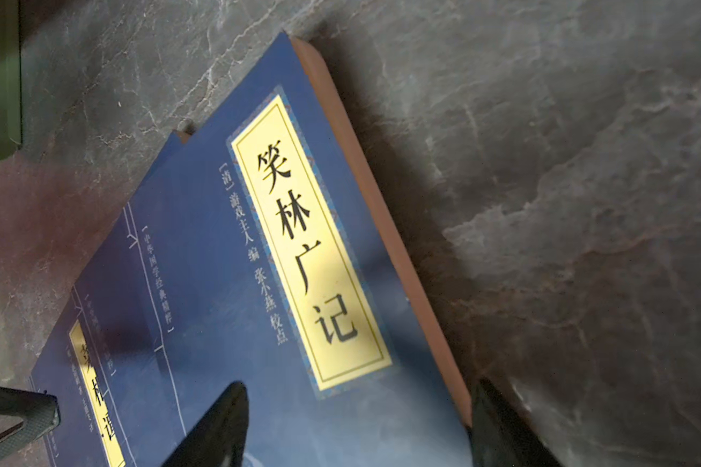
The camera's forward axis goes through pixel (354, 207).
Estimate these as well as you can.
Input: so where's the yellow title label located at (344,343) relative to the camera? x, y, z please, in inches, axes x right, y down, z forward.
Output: (-0.1, 1.6, 4.5)
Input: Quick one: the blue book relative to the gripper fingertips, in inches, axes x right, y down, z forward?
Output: (-1.6, -0.9, 1.6)
